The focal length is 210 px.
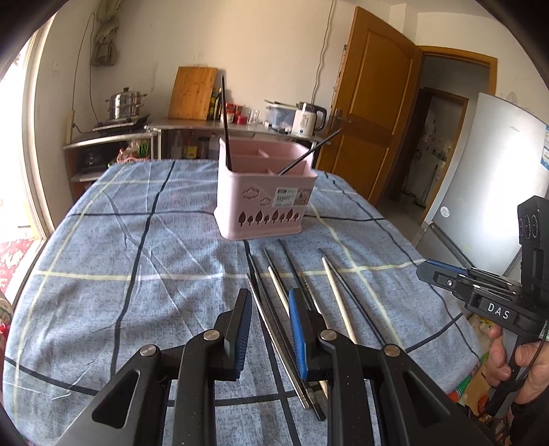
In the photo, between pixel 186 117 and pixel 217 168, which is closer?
pixel 217 168

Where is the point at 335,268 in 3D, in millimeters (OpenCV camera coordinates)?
(97, 44, 315)

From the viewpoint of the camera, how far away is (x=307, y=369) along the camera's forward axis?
65 millimetres

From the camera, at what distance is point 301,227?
387mm

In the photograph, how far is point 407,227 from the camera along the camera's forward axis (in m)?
2.307

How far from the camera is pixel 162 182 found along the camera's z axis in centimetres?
44.4

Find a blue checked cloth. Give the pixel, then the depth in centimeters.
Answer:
(120, 240), 27.0 centimeters

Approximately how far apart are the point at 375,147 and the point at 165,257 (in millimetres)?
1807

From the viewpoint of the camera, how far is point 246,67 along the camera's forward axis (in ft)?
3.974

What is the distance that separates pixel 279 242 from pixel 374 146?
165.1 cm

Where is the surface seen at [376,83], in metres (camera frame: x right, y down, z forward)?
(0.799, -1.205, 1.134)

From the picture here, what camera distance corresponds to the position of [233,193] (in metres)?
0.287

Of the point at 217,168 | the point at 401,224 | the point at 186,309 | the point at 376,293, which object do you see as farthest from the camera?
the point at 401,224

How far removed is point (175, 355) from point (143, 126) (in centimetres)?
145.9

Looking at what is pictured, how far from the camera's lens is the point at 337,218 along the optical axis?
45.1 cm

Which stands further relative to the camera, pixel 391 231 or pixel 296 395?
pixel 391 231

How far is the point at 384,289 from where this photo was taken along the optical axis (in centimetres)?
29.8

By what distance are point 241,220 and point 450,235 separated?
98.0 centimetres
